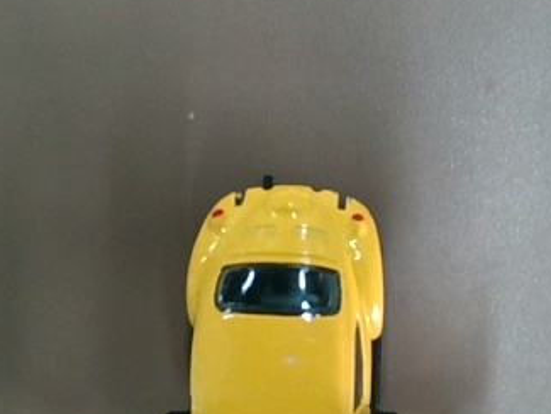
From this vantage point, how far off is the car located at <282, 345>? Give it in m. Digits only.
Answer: 0.124
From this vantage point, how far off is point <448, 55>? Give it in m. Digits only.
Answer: 0.154
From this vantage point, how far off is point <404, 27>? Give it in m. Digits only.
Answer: 0.155
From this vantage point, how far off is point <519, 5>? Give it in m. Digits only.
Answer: 0.151
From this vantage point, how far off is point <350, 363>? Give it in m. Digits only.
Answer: 0.124
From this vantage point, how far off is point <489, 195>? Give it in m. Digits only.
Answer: 0.156
